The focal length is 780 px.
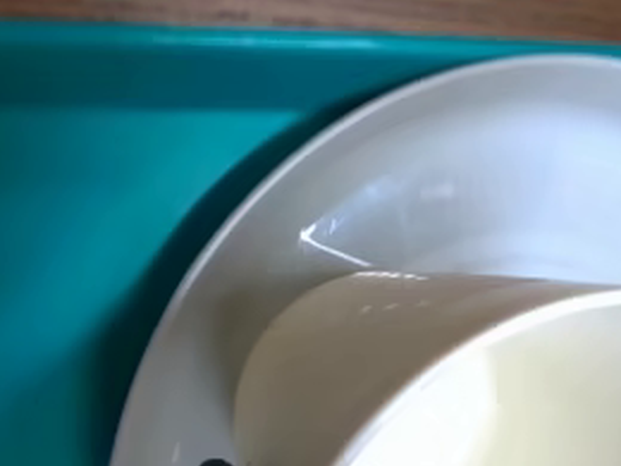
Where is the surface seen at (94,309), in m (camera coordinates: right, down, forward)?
(-0.044, 0.015, 0.155)

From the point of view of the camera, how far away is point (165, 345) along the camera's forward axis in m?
0.15

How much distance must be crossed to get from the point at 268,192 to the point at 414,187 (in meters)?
0.03

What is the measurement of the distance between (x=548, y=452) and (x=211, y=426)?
65 mm

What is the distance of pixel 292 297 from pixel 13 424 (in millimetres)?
62

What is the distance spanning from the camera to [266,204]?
0.16m

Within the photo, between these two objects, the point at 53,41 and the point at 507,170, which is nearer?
the point at 53,41

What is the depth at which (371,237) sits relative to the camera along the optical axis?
16.7 cm

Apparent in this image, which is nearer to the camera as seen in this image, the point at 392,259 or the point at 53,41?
the point at 53,41

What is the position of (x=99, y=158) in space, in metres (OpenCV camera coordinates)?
(-0.042, -0.015, 0.153)

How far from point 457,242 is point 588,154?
3.5 centimetres

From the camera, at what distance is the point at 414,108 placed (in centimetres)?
15.9

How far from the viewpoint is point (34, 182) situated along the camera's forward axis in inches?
5.90

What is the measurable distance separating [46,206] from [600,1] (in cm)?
13.4

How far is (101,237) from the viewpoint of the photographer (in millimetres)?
154

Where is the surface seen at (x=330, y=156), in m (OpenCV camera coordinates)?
(0.004, -0.015, 0.158)

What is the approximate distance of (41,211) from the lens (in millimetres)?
150

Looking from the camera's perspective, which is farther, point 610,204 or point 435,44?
point 610,204

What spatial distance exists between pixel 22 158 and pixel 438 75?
0.08 m

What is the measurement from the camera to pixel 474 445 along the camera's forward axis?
0.513ft

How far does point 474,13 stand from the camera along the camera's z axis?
176mm
